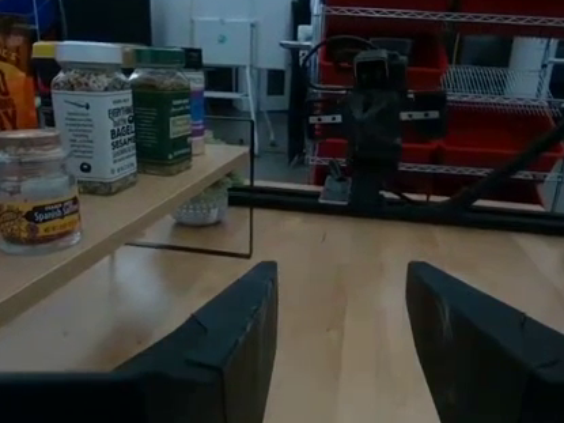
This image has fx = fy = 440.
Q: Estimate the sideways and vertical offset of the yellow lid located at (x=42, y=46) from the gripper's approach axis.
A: Go 22.3cm to the left and 5.7cm up.
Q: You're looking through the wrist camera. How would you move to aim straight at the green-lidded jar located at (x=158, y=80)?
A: Approximately 13.0cm to the left and 3.0cm up.
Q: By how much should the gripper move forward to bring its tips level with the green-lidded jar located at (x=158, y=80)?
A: Close to 26.8cm.
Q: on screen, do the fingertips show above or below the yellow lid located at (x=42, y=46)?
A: In the picture, the fingertips are below the yellow lid located at (x=42, y=46).
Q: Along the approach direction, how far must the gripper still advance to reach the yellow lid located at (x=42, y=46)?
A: Approx. 27.5cm.
